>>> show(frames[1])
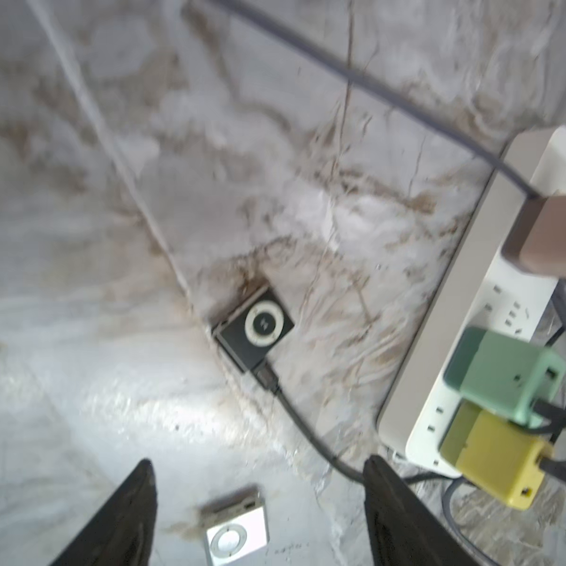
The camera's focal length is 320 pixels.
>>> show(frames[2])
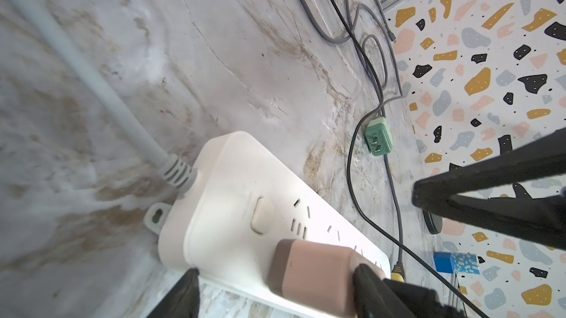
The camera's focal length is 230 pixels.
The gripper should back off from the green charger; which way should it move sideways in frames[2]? left
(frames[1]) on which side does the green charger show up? right
